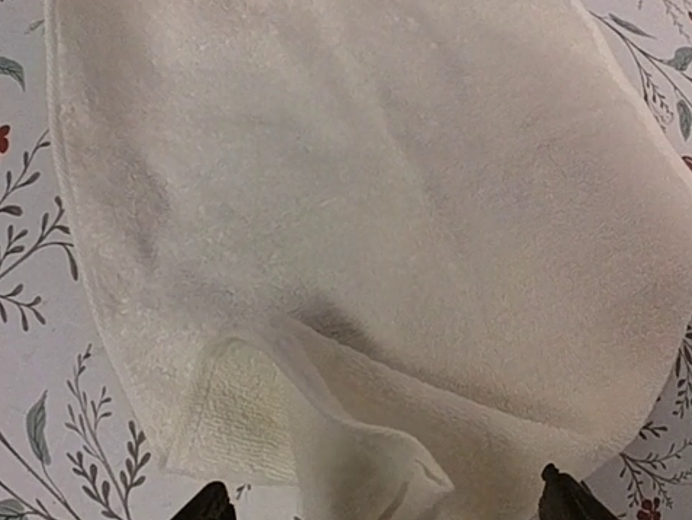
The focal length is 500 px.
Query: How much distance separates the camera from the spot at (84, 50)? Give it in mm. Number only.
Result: 188
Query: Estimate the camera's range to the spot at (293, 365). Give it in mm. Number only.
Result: 164
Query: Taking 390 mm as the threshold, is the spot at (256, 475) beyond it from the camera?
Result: No
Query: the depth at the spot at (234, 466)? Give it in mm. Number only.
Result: 162
